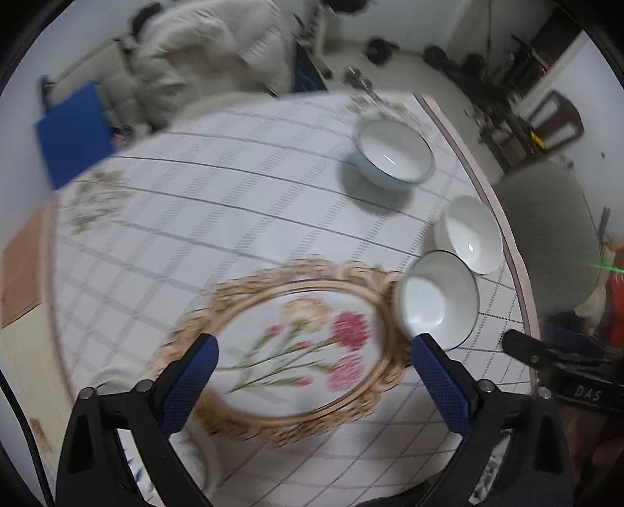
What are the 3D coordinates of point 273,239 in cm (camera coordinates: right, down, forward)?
(-4.3, -2.9, 25.5)

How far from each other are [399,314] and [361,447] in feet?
0.537

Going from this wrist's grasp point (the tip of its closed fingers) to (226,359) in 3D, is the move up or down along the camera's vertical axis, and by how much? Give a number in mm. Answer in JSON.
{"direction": "down", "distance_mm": 61}

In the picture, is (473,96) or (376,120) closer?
(376,120)

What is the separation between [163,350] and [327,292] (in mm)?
194

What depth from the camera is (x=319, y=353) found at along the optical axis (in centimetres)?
23.4

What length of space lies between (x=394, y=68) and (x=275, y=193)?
2016 mm

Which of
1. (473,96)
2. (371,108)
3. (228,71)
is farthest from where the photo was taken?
(473,96)

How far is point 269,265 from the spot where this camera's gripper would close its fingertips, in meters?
0.131

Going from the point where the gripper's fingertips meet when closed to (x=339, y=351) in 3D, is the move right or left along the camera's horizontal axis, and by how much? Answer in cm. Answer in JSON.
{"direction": "right", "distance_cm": 2.8}

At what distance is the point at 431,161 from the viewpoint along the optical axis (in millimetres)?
250

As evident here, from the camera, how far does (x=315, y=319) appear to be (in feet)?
0.792

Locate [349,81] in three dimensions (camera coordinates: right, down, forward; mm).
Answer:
(241, -1214, 1209)

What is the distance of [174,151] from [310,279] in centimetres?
26.3

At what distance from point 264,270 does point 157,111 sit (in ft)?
2.614

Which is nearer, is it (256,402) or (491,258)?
(256,402)

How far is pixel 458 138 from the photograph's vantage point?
33.7cm

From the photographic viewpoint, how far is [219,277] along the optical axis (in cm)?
23.9

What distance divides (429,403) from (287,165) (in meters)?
0.347

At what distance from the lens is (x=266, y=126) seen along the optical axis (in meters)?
0.292

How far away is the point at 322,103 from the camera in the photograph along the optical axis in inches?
12.39

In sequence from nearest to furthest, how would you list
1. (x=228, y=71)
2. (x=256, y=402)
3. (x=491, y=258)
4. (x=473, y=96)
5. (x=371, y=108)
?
(x=256, y=402) → (x=491, y=258) → (x=371, y=108) → (x=228, y=71) → (x=473, y=96)

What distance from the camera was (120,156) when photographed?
0.850ft

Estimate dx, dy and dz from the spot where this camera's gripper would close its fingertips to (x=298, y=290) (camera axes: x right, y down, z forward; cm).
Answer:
(-1.5, -1.0, 11.5)

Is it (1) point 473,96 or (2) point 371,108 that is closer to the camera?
(2) point 371,108

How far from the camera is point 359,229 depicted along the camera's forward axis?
270 millimetres

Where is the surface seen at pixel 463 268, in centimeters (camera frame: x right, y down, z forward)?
(17.1, 0.3, 23.1)
